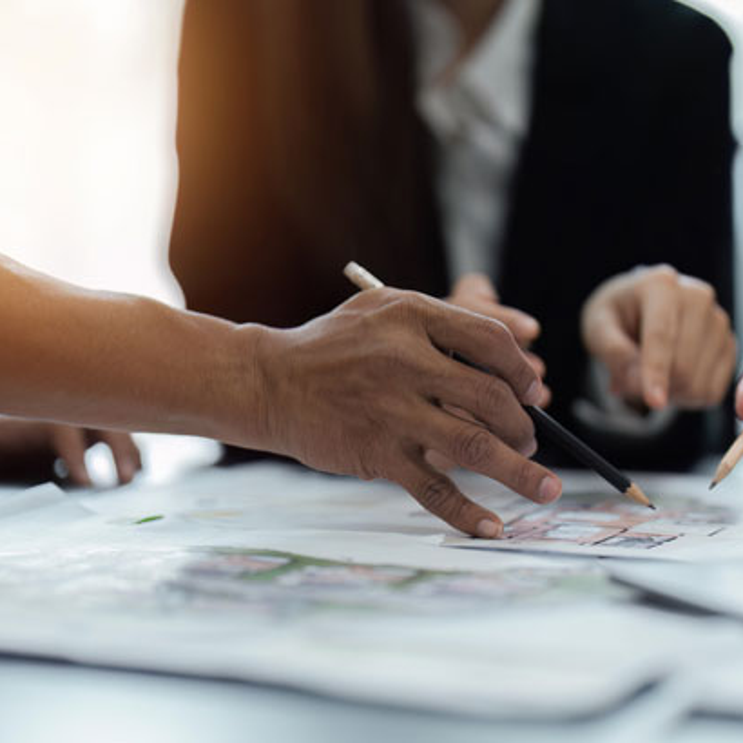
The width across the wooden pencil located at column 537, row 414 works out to 0.7 centimetres.
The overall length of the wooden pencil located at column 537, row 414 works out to 17.5 centimetres.
